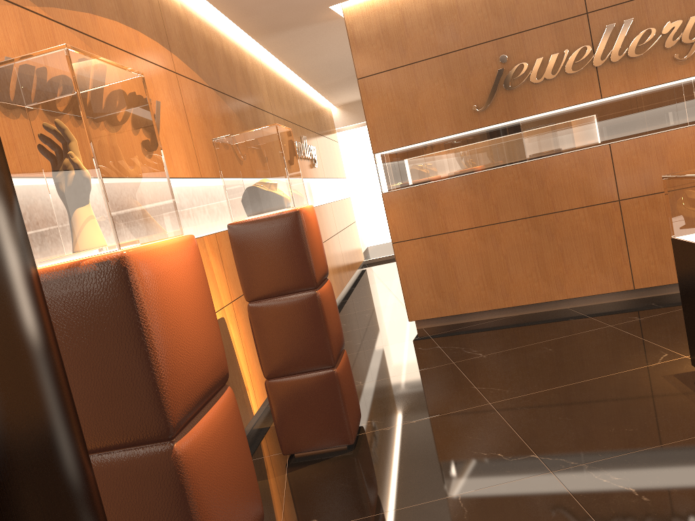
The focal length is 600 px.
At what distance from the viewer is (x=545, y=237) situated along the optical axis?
5.67 metres

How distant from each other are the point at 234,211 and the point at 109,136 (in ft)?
6.68

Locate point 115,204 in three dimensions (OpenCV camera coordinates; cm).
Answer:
(-57, -14, 149)

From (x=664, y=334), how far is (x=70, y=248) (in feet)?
14.1

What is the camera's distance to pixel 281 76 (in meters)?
7.89

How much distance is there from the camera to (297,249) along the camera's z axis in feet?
11.5

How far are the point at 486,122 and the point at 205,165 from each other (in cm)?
271

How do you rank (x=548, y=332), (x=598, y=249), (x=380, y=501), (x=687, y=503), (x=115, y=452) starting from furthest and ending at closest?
(x=598, y=249) → (x=548, y=332) → (x=380, y=501) → (x=687, y=503) → (x=115, y=452)

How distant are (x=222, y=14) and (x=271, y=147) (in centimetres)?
268

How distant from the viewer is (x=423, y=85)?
5.76 m

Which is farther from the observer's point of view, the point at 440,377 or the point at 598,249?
the point at 598,249

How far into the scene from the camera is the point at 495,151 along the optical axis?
18.6 feet

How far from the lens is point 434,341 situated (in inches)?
222

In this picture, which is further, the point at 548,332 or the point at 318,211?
the point at 318,211

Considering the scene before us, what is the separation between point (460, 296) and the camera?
601 centimetres

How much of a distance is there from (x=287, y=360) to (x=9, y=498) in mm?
3381

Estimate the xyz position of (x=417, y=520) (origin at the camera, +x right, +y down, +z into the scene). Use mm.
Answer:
(317, 1187, 2745)

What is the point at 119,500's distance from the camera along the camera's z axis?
152 cm

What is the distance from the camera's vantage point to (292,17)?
589cm

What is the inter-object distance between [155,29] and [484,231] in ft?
11.2

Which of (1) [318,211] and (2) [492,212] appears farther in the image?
(1) [318,211]

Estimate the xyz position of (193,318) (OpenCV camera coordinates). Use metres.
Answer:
(-0.43, 0.16, 1.69)

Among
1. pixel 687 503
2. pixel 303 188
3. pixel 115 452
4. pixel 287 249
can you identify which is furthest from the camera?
pixel 303 188
